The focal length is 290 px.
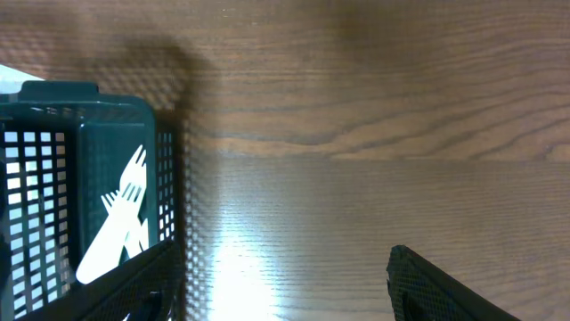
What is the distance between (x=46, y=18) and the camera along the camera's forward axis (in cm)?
28.8

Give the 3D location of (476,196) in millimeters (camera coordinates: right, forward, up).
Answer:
(202, 298, -39)

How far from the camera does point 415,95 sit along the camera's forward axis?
29.2cm

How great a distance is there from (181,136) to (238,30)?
12.1 centimetres

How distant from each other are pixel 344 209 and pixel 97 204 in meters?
0.255

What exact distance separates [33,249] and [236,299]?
0.629 feet

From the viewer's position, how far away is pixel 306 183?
0.978 feet

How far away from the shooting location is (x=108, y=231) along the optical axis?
284mm

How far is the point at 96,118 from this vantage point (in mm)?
268

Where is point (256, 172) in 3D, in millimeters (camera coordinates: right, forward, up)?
(-27, 297, -14)

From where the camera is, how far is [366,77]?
0.291 meters

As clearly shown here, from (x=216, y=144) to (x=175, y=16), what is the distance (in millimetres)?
134

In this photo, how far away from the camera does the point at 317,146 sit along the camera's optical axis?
295mm

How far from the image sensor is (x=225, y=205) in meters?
0.300

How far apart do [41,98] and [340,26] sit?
0.261 meters

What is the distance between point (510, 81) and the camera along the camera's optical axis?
29.0 centimetres

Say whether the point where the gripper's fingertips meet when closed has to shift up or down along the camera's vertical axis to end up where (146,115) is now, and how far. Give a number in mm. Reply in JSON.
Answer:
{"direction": "up", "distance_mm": 67}

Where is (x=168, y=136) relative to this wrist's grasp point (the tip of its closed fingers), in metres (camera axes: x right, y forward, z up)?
(-0.105, 0.173, 0.056)

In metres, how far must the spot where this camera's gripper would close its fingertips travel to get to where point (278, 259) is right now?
0.220

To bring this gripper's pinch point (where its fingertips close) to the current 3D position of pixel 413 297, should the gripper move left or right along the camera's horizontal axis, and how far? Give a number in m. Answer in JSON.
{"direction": "right", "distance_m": 0.036}

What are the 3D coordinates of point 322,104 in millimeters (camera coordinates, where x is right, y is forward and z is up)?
(41, 293, 55)

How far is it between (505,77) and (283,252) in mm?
289
